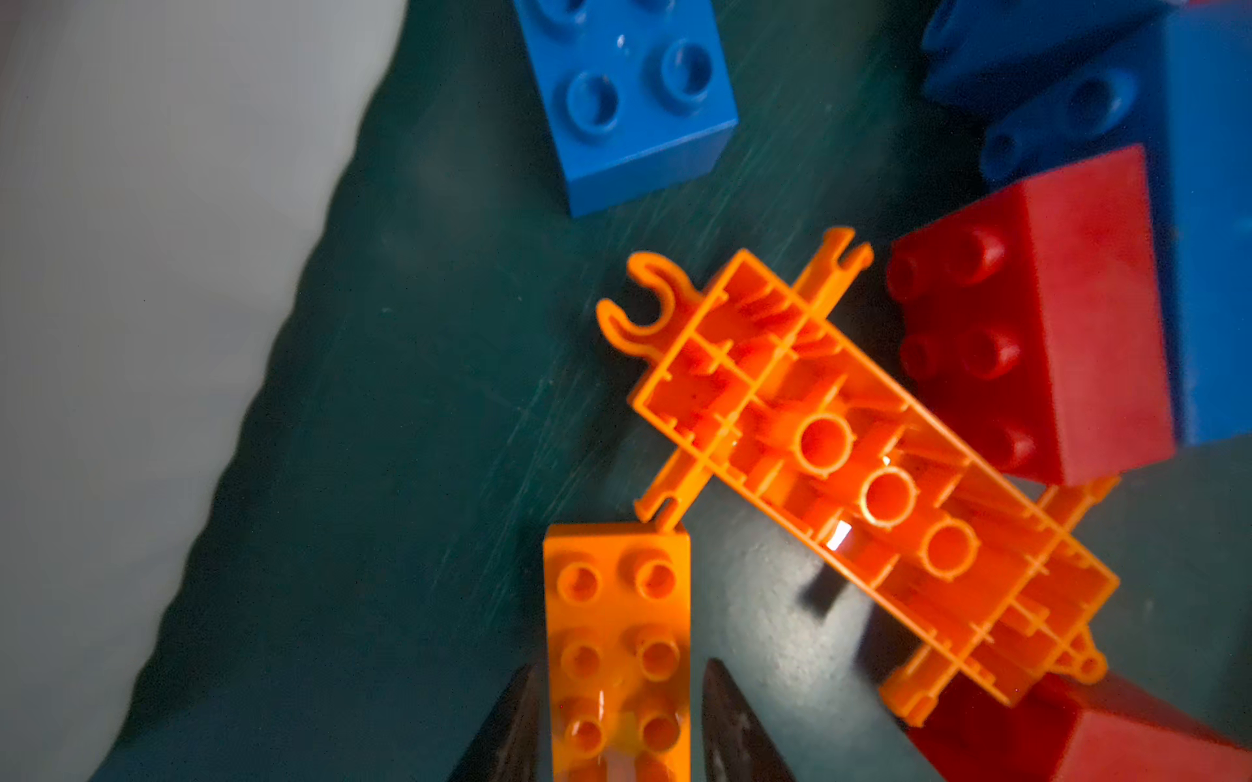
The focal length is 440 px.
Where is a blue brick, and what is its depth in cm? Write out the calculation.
Location: (628, 63)
Endpoints: (545, 108), (724, 59)
Size in the image = √((724 − 545)² + (108 − 59)²) = 186 px
True size ≈ 3.1 cm
Depth = focal length × true size ÷ size in the image = 440 × 3.1 ÷ 186 = 7.3 cm
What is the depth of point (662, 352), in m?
0.082
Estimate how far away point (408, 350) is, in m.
0.096
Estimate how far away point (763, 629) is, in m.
0.107
